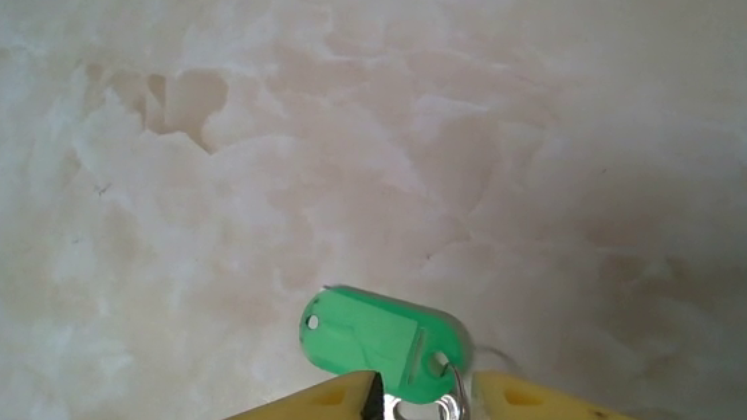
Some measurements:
What distance lies between the key seen at 385,340 and the tips of the gripper in centimetres? Number only.
=> 4.7
